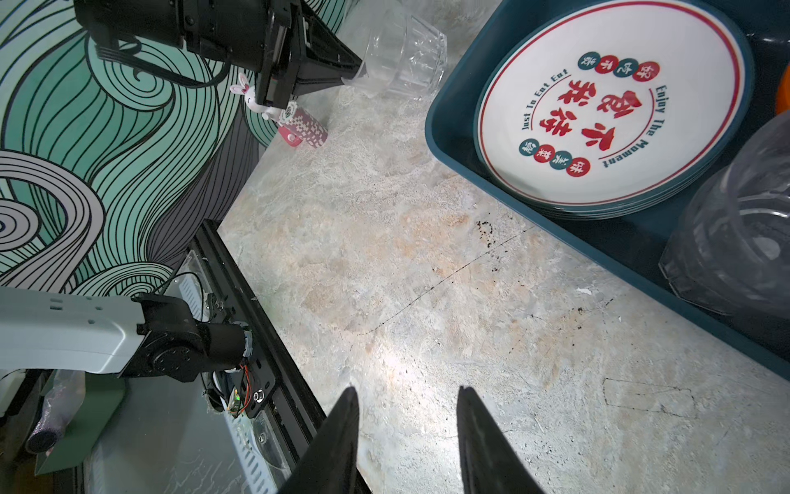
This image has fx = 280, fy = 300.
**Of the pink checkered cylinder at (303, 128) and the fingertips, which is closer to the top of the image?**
The pink checkered cylinder at (303, 128) is closer to the top edge than the fingertips.

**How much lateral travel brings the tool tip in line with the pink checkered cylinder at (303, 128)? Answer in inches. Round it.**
Close to 6 in left.

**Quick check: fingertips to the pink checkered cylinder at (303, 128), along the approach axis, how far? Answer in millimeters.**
Roughly 412 mm ahead of the tips.

